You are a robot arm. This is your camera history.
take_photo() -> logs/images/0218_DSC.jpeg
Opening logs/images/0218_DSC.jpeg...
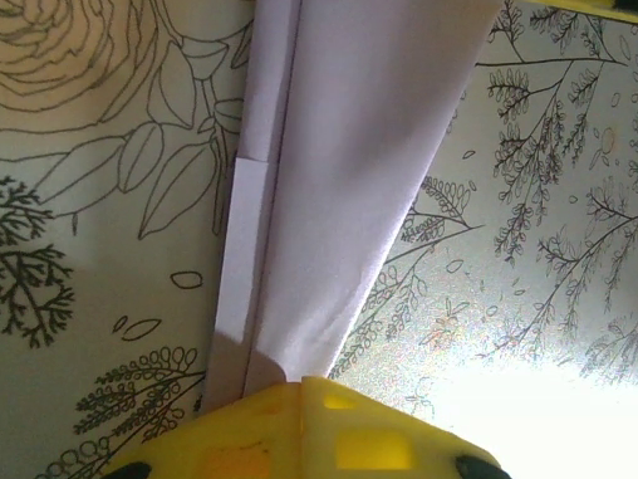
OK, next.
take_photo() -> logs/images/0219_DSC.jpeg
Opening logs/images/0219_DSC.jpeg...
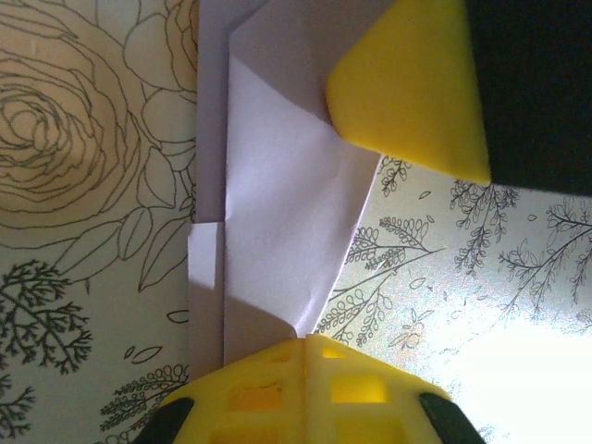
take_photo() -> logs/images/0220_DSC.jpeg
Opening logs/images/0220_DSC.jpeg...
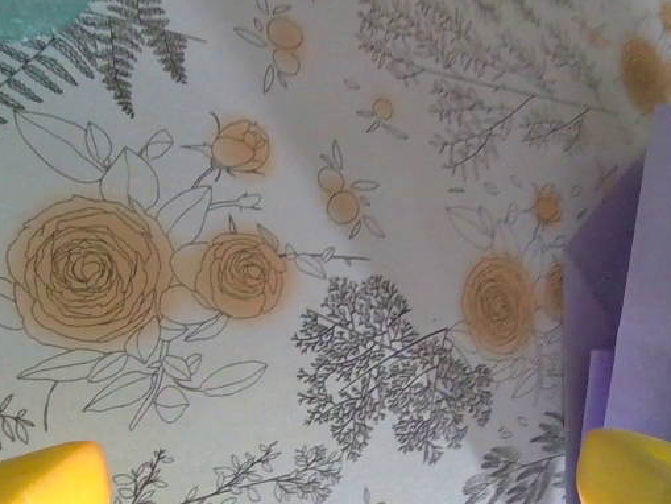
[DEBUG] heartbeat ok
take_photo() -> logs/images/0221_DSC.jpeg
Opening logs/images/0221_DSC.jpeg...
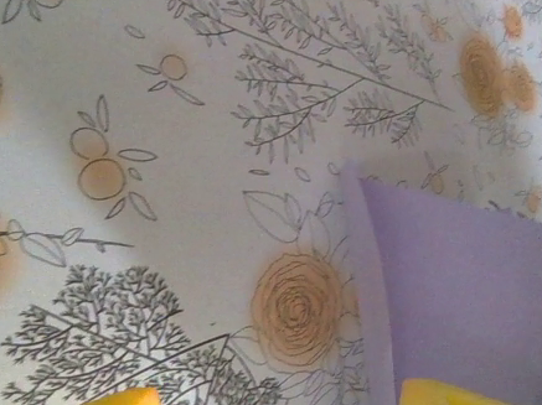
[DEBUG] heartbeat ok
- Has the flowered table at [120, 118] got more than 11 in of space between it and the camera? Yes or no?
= no
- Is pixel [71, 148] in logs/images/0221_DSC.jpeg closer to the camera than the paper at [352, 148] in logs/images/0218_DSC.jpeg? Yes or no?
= no
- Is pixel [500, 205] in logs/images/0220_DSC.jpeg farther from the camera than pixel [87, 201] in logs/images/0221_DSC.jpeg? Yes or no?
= yes
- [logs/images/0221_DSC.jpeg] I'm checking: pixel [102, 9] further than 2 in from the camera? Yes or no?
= yes
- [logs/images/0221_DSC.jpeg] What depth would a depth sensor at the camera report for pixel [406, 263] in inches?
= 7
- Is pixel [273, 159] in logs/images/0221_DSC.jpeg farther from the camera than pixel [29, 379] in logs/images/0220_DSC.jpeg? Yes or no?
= yes
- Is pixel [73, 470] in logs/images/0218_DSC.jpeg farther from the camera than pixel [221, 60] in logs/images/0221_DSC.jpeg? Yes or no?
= no
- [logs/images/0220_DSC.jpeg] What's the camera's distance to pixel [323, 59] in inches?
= 7
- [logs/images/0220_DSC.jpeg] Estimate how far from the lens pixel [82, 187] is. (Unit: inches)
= 5
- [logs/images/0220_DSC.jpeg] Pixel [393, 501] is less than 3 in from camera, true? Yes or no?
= no
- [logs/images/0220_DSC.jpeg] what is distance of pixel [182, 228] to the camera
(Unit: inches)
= 6
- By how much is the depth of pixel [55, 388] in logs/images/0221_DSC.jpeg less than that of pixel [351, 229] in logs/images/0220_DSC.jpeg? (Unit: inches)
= 2
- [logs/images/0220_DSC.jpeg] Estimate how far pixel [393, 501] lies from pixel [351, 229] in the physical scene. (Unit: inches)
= 4
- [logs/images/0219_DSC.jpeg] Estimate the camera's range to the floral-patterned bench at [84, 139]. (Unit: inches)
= 3
